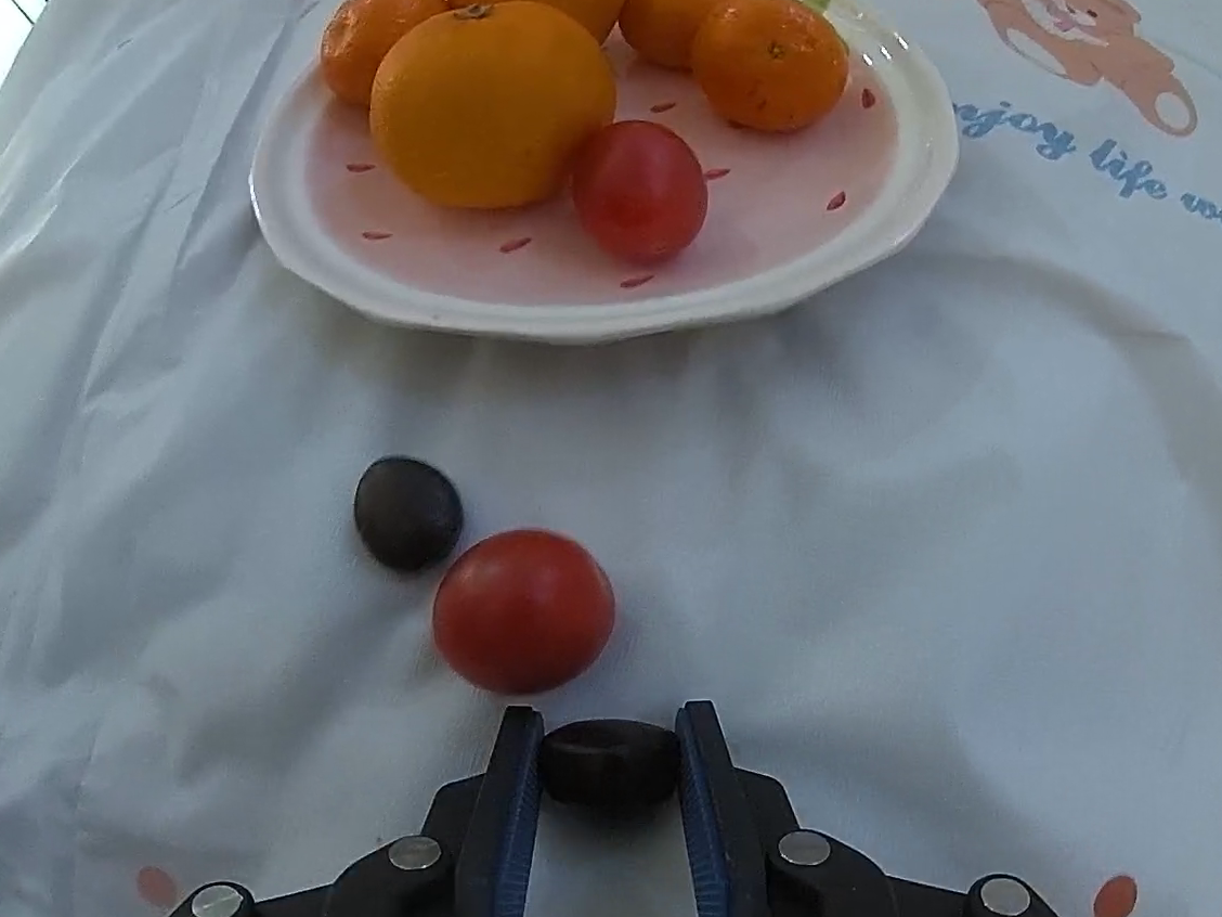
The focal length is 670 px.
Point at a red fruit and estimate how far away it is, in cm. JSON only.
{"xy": [524, 611], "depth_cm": 11.2}
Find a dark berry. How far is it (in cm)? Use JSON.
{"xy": [404, 504], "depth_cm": 12.6}
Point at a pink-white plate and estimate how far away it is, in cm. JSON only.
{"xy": [813, 205], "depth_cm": 14.8}
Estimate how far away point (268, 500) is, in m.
0.138
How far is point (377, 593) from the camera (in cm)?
13.1
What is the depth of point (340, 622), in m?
0.130
